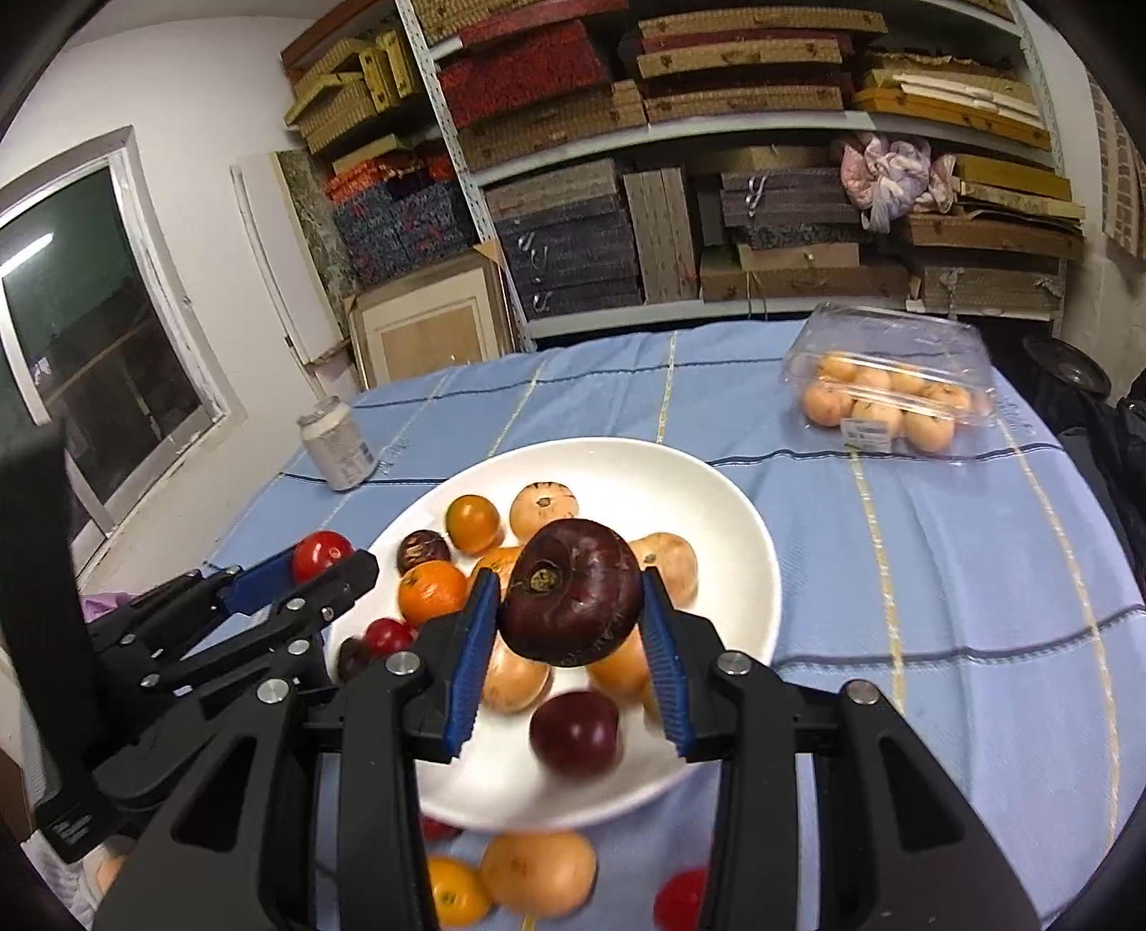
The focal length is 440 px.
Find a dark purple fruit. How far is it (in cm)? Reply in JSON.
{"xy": [571, 606], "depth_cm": 10.7}
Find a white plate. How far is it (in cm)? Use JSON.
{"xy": [634, 486], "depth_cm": 29.1}
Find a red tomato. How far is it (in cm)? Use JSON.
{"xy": [324, 548], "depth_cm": 16.2}
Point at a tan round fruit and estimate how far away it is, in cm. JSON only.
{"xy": [825, 402], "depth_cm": 29.4}
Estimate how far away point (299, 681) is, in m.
0.09
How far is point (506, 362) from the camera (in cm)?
57.5
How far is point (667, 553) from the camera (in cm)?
21.3
